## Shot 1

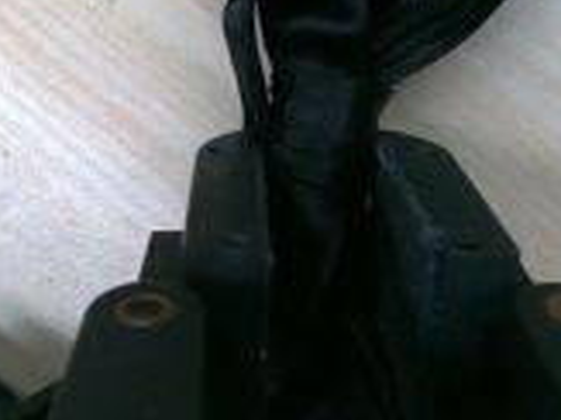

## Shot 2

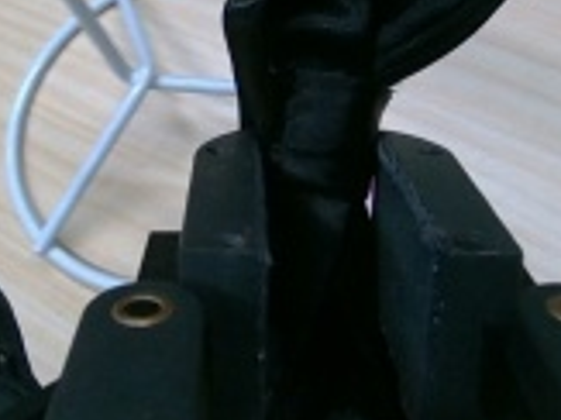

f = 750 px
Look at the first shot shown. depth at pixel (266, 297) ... 3.0 inches
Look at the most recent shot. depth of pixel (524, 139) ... 9.7 inches
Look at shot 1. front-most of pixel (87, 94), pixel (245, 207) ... Pixel (245, 207)
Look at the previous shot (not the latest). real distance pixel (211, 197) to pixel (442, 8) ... 1.4 inches
